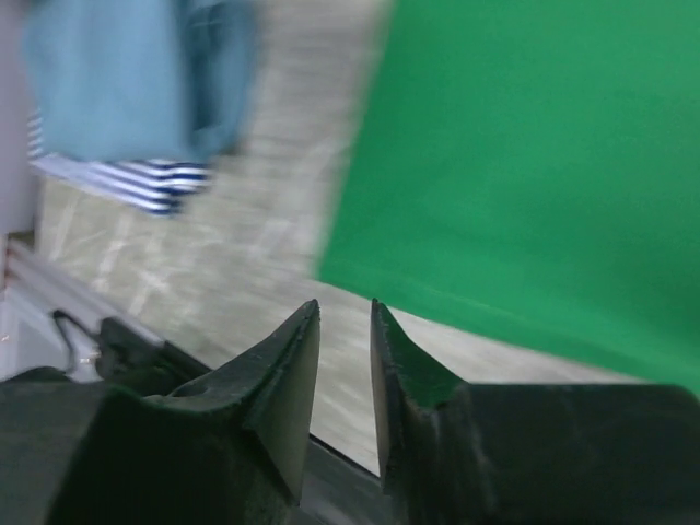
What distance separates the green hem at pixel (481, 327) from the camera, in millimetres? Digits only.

278

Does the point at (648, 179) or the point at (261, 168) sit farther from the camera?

point at (261, 168)

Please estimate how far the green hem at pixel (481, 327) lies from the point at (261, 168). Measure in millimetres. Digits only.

204

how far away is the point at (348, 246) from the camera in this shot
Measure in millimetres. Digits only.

314

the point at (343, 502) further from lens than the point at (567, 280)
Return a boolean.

True

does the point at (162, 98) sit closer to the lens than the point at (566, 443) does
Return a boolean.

False

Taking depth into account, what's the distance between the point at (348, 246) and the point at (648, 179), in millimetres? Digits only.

187

